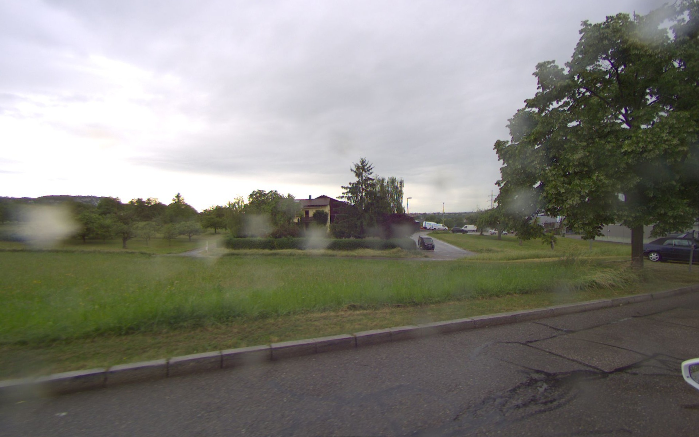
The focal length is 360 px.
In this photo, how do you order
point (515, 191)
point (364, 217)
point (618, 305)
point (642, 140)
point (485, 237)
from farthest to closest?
point (485, 237)
point (364, 217)
point (515, 191)
point (642, 140)
point (618, 305)

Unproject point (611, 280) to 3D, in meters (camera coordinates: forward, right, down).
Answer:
(9.15, 6.61, 1.46)

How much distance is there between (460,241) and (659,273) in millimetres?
53775

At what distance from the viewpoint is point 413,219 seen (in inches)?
2228

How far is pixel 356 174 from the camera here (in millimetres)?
57738

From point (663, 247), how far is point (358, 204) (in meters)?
39.0

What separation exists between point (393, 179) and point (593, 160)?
2123 inches

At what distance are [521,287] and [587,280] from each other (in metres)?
2.46

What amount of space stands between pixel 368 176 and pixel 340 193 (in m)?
5.28

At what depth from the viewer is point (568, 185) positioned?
36.9 feet

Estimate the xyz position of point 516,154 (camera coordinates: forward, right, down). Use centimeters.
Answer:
(1369, 628, -244)

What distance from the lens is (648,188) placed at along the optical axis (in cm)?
1101

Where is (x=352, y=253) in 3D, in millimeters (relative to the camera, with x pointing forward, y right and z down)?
(48220, -5, 4147)

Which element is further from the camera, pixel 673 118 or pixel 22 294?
pixel 673 118

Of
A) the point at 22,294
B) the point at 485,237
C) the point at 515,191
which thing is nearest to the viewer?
the point at 22,294

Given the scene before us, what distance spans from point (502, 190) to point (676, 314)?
9.29 m

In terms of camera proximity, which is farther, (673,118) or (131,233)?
(131,233)

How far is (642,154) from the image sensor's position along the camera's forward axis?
408 inches

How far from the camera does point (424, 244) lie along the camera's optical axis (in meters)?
56.8

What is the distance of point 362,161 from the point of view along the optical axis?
193 ft

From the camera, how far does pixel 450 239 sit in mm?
68608

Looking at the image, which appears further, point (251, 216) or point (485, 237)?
point (485, 237)

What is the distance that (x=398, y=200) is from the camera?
63.9m
